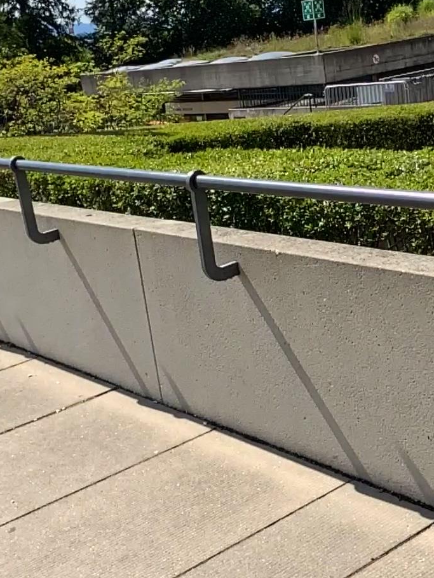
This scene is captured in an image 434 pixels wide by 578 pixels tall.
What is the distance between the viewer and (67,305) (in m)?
4.78

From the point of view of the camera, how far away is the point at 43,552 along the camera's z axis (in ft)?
10.5

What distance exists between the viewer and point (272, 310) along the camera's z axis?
3.54 meters

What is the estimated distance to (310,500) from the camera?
10.8 feet

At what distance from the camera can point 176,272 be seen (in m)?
3.98

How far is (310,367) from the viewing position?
346 centimetres

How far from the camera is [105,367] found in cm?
462

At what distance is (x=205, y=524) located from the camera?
10.7 feet

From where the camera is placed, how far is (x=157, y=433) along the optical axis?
4048mm
